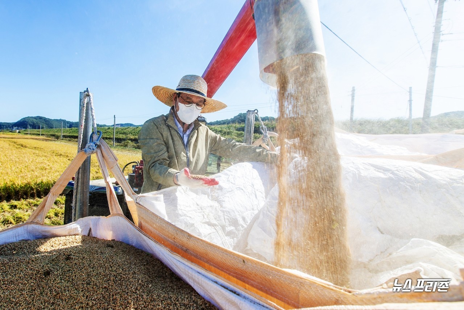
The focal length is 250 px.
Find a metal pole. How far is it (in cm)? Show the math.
Pixel: (85, 165)
Edge pixels: (79, 218), (85, 92)
Size in the image = √((85 - 79)² + (218 - 92)²) = 126 px
True size ≈ 71.9 cm
Depth = focal length · true size / size in the image = 250 · 71.9 / 126 = 142.7 cm
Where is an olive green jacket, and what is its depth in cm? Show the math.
Pixel: (190, 157)
Edge pixels: (142, 153), (276, 153)
Size in the image = 276 - 142 = 134 px
True size ≈ 69.6 cm
Depth = focal length · true size / size in the image = 250 · 69.6 / 134 = 129.9 cm
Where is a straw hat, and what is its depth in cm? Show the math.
Pixel: (189, 88)
Edge pixels: (153, 86), (226, 106)
Size in the image = √((226 - 153)² + (106 - 86)²) = 76 px
True size ≈ 40.3 cm
Depth = focal length · true size / size in the image = 250 · 40.3 / 76 = 132.6 cm
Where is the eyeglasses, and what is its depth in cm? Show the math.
Pixel: (191, 102)
Edge pixels: (177, 97), (204, 106)
Size in the image = √((204 - 177)² + (106 - 97)²) = 28 px
True size ≈ 15.0 cm
Depth = focal length · true size / size in the image = 250 · 15.0 / 28 = 133.9 cm
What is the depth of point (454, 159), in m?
1.006
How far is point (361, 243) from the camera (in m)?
0.875
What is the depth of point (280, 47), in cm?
78.1
